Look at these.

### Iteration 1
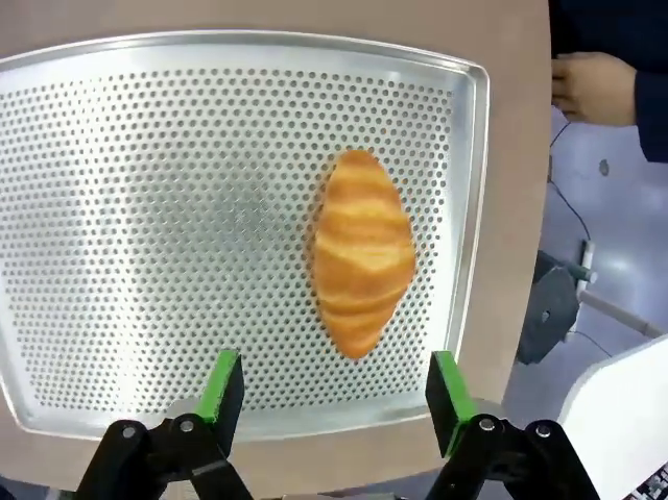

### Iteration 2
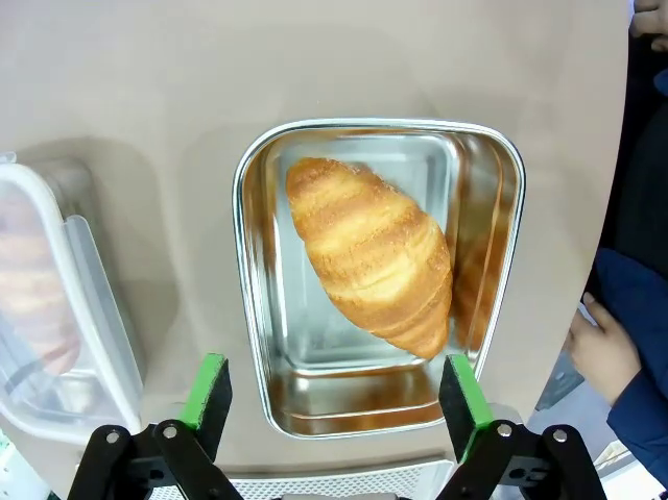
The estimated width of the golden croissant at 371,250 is sixty-four millimetres.

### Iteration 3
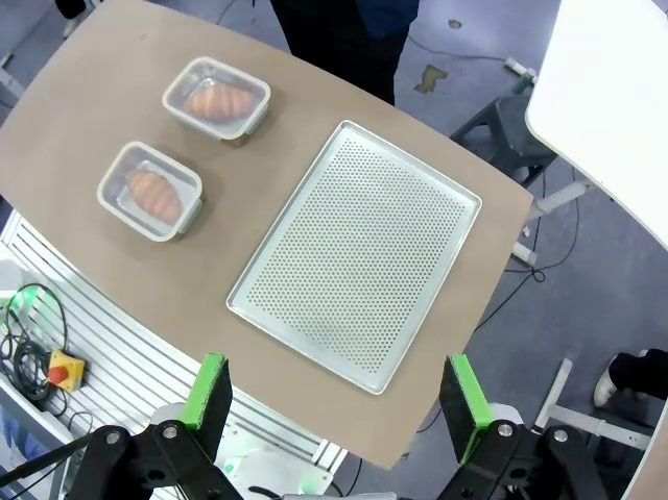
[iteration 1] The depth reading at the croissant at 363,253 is two hundred twenty-six millimetres.
